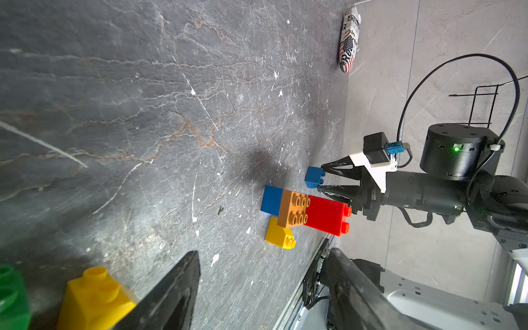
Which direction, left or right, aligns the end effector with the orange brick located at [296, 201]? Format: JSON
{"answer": "right"}
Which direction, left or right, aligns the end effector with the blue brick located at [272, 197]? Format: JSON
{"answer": "right"}
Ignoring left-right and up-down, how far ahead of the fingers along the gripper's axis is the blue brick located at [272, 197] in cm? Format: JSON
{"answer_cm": 12.2}
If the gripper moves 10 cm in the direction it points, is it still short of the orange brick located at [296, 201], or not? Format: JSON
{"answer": false}
